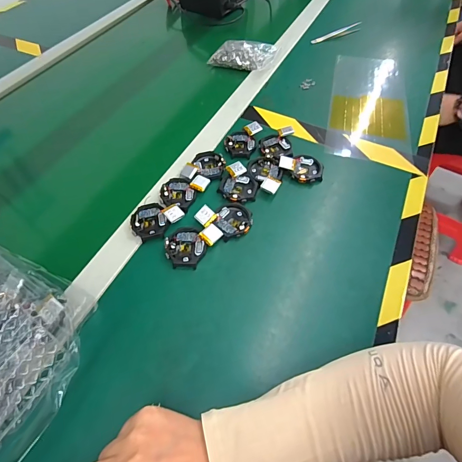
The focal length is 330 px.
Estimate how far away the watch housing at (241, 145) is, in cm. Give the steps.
Edges: (223, 144), (256, 144)
Physical size ≈ 5.0 cm
Apparent size = 256 - 223 = 33 px
Depth = focal length · physical size / apparent size = 330 · 5.0 / 33 = 50.0 cm
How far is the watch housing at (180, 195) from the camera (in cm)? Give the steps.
Edges: (159, 194), (197, 194)
Physical size ≈ 5.1 cm
Apparent size = 197 - 159 = 38 px
Depth = focal length · physical size / apparent size = 330 · 5.1 / 38 = 44.3 cm
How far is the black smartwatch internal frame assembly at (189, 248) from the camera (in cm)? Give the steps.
Edges: (164, 246), (208, 246)
Physical size ≈ 5.3 cm
Apparent size = 208 - 164 = 44 px
Depth = focal length · physical size / apparent size = 330 · 5.3 / 44 = 39.8 cm
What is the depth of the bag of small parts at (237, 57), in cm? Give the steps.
Edges: (206, 63), (276, 48)
Physical size ≈ 14.6 cm
Apparent size = √((276 - 206)² + (63 - 48)²) = 72 px
Depth = focal length · physical size / apparent size = 330 · 14.6 / 72 = 66.9 cm
